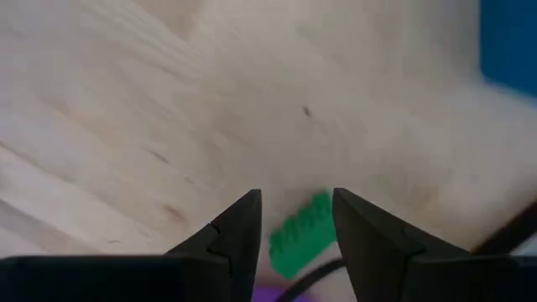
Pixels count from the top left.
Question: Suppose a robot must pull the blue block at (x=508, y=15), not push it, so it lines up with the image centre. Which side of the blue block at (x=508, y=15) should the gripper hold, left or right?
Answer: left

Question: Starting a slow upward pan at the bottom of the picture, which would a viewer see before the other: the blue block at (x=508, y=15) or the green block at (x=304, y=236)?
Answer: the green block

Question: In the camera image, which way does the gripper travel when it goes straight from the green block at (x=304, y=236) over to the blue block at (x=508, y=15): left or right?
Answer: right

